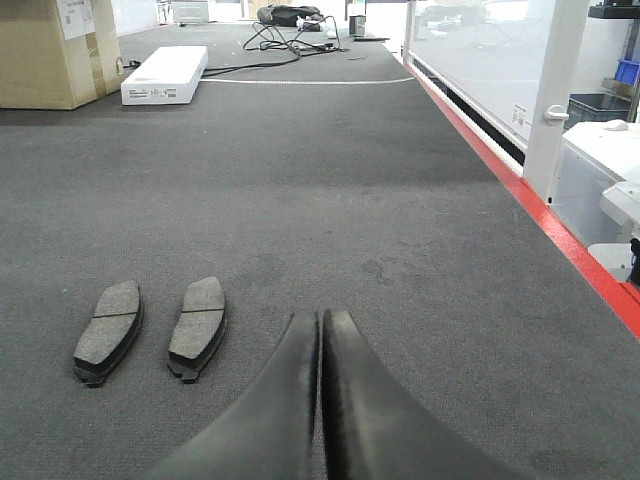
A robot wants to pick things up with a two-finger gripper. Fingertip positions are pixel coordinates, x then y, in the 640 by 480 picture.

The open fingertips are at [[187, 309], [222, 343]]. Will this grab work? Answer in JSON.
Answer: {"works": false, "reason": "too_narrow"}

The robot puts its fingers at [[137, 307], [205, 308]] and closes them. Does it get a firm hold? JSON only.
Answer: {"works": false, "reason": "finger_hits_object"}

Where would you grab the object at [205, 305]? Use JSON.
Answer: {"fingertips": [[167, 327], [240, 324]]}

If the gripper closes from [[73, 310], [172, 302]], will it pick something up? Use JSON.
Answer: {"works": true}

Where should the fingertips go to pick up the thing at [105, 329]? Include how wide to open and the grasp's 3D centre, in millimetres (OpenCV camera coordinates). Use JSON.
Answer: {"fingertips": [[78, 330], [153, 325]], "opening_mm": 56, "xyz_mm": [-158, 82, 390]}

